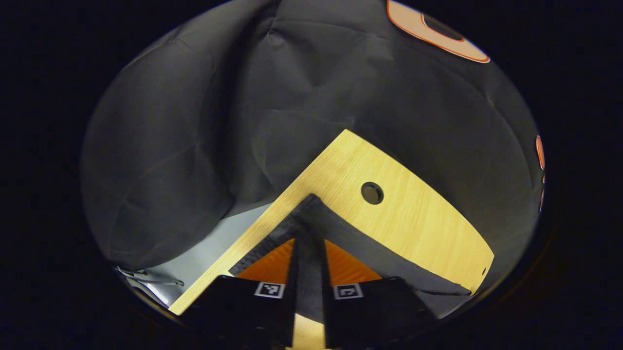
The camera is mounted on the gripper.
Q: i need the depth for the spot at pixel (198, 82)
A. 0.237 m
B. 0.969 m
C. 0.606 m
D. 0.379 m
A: A
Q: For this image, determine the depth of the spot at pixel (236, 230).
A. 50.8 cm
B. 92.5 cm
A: B
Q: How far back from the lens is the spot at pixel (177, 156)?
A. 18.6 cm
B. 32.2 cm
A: B
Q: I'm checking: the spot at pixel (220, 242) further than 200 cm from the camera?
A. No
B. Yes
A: A
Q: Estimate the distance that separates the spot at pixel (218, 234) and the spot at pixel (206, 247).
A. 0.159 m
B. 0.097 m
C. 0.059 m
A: A
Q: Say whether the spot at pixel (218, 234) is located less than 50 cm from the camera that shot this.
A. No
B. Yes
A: A
